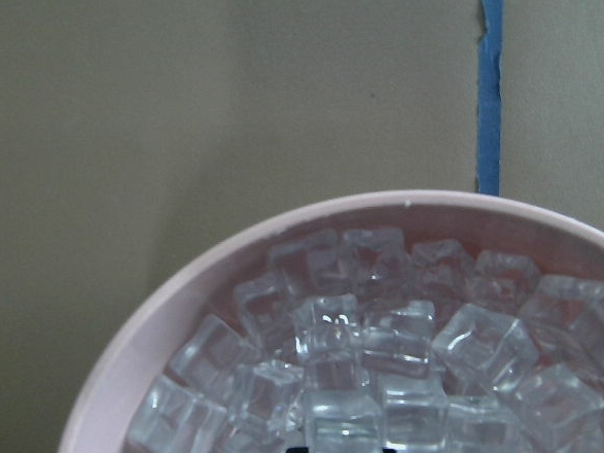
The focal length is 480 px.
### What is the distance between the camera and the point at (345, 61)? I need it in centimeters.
It's 21.1 centimeters away.

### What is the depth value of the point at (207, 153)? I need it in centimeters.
I'd estimate 21.8 centimeters.

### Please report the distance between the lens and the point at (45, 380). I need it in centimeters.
23.2 centimeters.

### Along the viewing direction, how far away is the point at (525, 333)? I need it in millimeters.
The depth is 154 millimeters.

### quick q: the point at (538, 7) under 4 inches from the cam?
no

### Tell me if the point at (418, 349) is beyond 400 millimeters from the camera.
no

